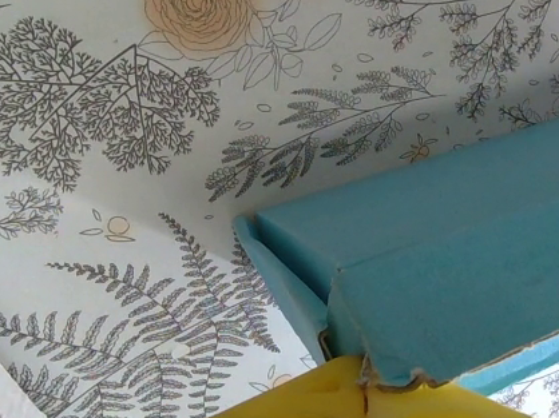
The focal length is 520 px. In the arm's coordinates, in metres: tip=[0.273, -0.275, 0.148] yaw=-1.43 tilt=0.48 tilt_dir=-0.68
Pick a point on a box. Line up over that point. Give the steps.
Box: at (479, 262)
Where the gripper would land: (341, 350)
Error right in the image: about 0.023 m
Error up in the image: about 0.020 m
Image right, in the arm's axes = (cos(yaw), sin(yaw)) = (cos(-1.43), sin(-1.43)) = (0.140, -0.990)
Image up, in the arm's axes = (-sin(yaw), cos(yaw)) = (0.990, 0.140)
Move = error right * image right + error up * image up = 0.023 * (0.140, -0.990) + 0.020 * (0.990, 0.140) = (0.023, -0.020) m
Goal = tip + move = (0.273, -0.275) + (0.023, -0.020) = (0.296, -0.295) m
Length of the move = sqrt(0.023^2 + (-0.020)^2) = 0.030 m
Lined up already (within 0.02 m)? 0.030 >= 0.02, so no
